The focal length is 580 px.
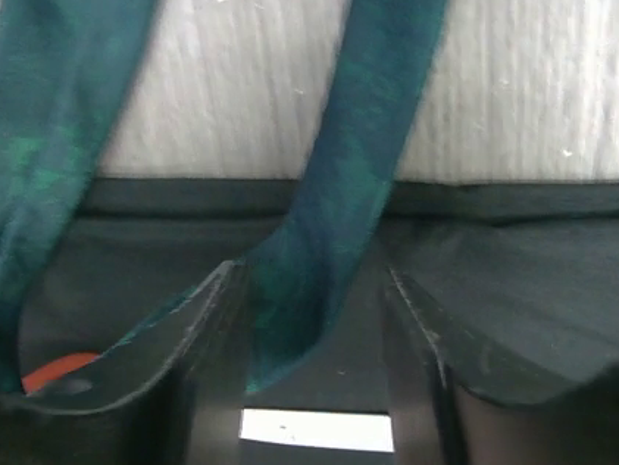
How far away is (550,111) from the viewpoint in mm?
147

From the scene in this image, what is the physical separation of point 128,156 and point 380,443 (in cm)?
13.3

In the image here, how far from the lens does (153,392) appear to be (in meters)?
0.07

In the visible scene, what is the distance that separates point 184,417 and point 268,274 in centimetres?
8.1

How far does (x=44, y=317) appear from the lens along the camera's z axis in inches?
8.53

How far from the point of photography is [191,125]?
17.4 cm

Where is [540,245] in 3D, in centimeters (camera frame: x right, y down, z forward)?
(6.4, 0.3, 15.8)

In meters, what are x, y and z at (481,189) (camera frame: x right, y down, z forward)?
(0.048, -0.012, 0.160)

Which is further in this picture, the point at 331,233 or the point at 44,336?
the point at 44,336

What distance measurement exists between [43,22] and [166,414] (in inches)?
4.93

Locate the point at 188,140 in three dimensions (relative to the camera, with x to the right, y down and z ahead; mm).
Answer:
(-37, -28, 177)

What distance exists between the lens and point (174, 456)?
7.3cm

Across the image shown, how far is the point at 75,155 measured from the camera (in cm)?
17.0

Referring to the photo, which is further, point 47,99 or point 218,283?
point 47,99

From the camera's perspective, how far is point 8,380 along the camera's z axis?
0.19m

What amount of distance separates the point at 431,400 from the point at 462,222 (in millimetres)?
92

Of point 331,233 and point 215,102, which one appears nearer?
point 331,233

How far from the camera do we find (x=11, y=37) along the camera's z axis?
15.1 centimetres

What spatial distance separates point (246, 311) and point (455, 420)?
2.99 inches

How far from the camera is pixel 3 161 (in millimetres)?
165

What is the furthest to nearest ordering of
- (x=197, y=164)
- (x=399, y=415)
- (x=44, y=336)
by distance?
1. (x=44, y=336)
2. (x=197, y=164)
3. (x=399, y=415)

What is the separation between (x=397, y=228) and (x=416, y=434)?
0.08 meters

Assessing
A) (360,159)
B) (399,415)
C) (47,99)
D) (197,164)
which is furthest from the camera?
(197,164)
